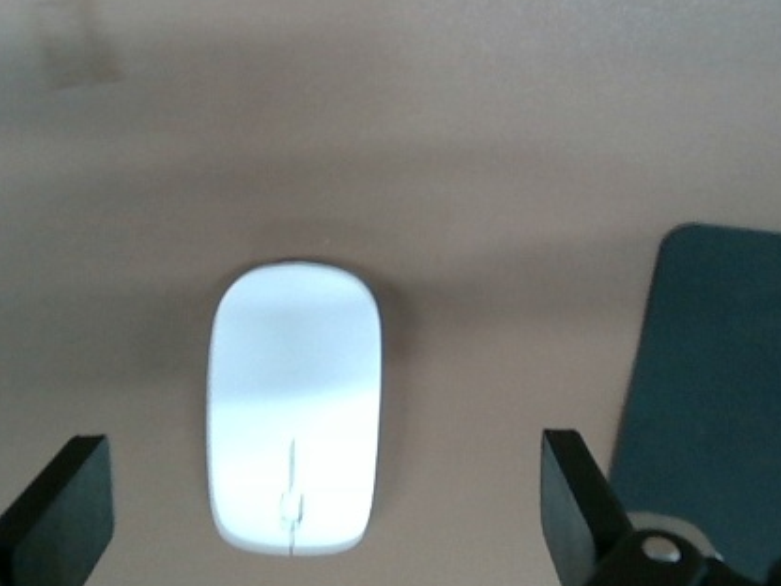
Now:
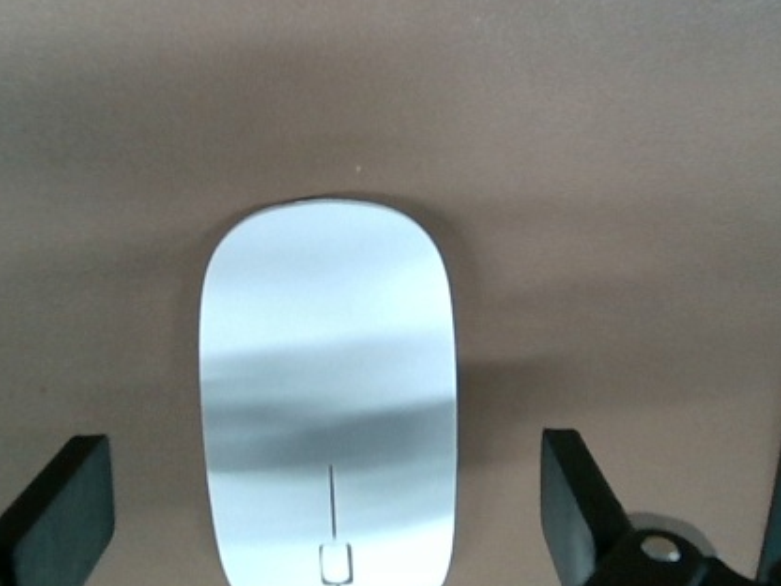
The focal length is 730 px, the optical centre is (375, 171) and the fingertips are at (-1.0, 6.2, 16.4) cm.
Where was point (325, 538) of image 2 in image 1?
[285, 489]
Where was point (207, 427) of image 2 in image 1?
[208, 412]
